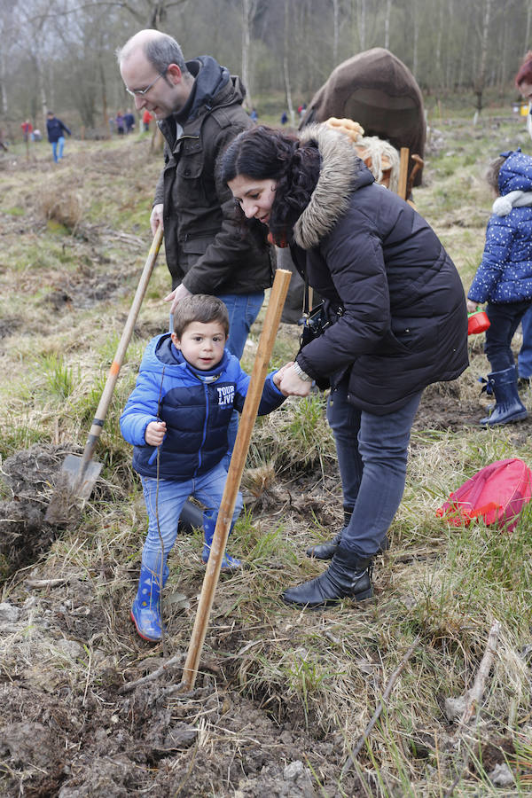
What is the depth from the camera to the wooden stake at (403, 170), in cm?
445.3
